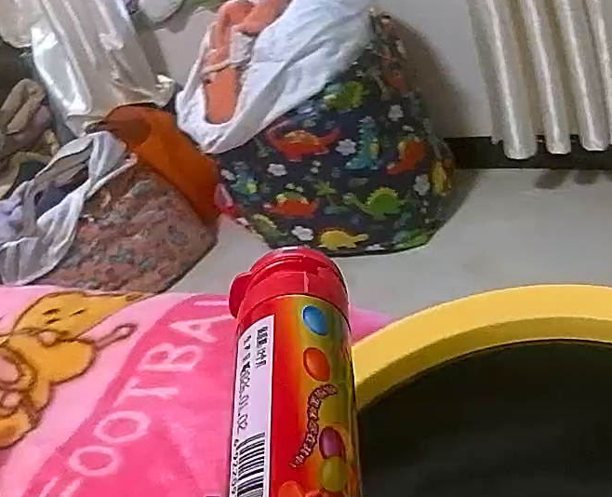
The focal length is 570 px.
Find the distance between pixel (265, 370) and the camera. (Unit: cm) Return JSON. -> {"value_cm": 11.5}
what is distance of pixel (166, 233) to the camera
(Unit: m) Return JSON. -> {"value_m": 1.542}
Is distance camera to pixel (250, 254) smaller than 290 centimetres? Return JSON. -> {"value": true}
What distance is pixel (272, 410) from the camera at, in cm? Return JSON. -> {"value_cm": 10.7}
